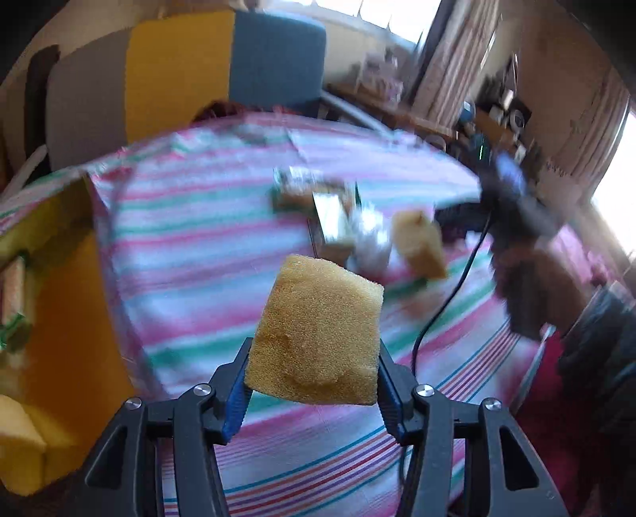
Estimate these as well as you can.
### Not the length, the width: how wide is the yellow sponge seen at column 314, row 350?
Approx. 5.1 cm

